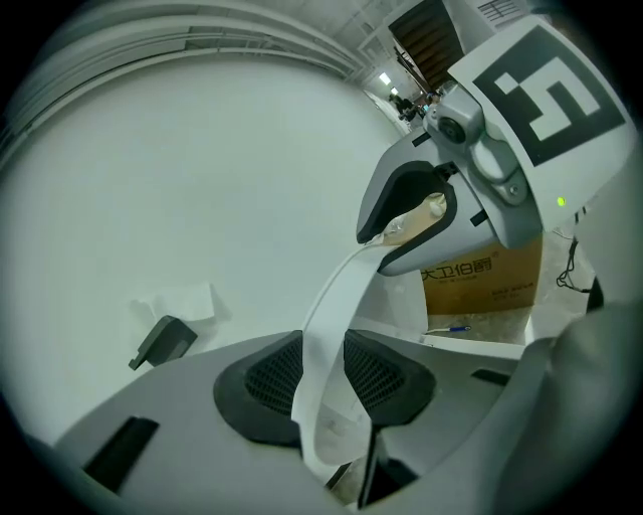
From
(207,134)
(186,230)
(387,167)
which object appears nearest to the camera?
(387,167)

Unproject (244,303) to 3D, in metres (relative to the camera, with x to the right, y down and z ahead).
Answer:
(-0.241, 0.145, 0.431)

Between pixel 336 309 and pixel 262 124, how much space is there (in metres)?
0.962

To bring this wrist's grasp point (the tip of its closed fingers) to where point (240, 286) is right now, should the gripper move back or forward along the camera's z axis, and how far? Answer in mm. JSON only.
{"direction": "forward", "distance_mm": 327}

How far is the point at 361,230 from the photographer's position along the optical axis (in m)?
0.142

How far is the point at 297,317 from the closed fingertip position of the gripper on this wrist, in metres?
0.449

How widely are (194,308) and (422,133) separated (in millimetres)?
538

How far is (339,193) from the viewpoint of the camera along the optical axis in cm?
81.1

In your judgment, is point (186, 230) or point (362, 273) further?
point (186, 230)

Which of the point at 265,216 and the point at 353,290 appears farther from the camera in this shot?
the point at 265,216

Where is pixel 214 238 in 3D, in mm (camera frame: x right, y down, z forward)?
(-341, -56, 420)

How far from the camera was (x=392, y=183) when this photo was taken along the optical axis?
0.109 m

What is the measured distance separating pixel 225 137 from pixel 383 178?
30.02 inches

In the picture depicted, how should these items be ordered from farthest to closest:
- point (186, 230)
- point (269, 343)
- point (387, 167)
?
1. point (186, 230)
2. point (387, 167)
3. point (269, 343)

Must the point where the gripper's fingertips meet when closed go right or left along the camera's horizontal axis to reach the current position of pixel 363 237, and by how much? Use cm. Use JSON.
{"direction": "right", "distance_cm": 3.1}

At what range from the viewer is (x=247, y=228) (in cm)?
49.0

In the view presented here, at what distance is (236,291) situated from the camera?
427 mm

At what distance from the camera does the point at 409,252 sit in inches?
4.24

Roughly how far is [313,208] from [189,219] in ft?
1.620

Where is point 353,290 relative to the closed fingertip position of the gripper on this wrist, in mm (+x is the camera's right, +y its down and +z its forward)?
(15, -28, 3)

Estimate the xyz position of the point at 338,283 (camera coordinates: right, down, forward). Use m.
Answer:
(0.012, 0.021, 0.119)

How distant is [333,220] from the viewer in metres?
0.730

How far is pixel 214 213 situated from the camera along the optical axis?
432 mm

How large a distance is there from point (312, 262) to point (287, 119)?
90.3 cm

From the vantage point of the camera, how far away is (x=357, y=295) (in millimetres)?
110

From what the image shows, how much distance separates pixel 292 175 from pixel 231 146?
0.304m

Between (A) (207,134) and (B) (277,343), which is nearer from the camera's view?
(B) (277,343)
